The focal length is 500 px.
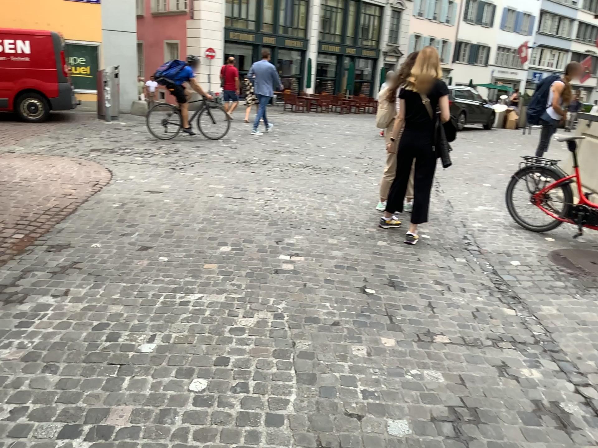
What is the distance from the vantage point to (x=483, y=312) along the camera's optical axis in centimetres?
327

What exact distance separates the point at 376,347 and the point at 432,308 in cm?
72

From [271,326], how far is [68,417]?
3.80 ft

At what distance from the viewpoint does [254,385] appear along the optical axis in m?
2.33

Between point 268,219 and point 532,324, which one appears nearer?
point 532,324

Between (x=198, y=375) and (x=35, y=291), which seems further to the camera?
(x=35, y=291)

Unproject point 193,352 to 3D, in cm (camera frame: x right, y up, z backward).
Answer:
(-52, -66, -256)

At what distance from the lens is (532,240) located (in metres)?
4.74

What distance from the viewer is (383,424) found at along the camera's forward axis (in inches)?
83.8

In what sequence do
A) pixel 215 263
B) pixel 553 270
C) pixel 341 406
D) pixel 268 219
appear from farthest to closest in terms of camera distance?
pixel 268 219
pixel 553 270
pixel 215 263
pixel 341 406

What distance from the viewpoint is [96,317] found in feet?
9.38

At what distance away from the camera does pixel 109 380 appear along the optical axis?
2.31 metres

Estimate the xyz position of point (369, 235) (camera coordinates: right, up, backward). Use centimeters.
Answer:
(69, -11, -459)

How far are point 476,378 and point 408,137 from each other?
2.42 metres

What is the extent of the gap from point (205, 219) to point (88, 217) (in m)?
1.09

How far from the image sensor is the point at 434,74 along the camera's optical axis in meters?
4.24

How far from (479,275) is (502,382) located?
148 cm

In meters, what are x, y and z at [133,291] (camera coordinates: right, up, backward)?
(-1.04, -0.44, -3.21)

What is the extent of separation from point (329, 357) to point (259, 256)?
4.78ft

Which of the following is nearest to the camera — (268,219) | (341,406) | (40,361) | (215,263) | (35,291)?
(341,406)

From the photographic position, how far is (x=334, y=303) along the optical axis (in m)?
3.22

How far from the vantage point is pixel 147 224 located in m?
4.53
